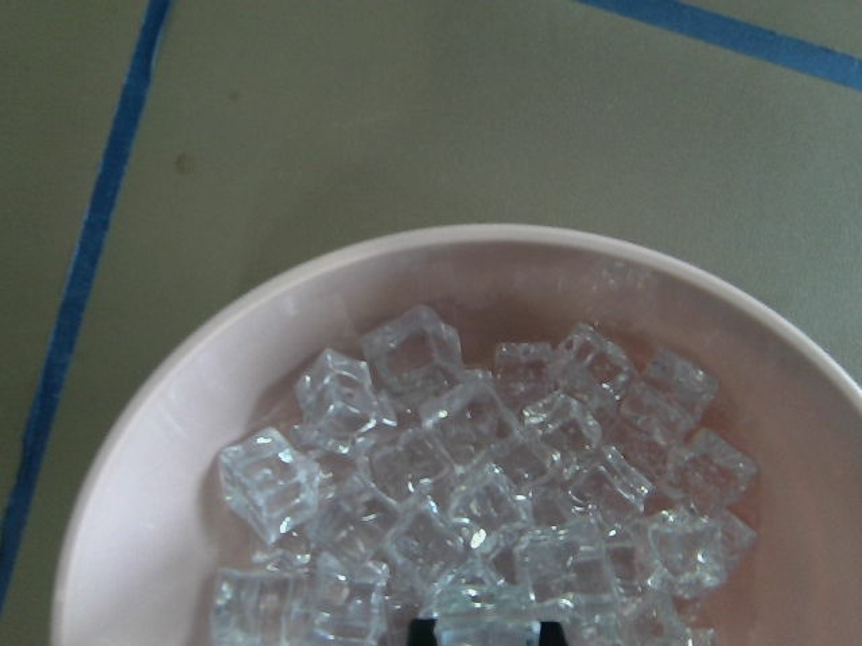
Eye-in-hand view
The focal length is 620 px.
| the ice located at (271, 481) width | 3.1 centimetres |
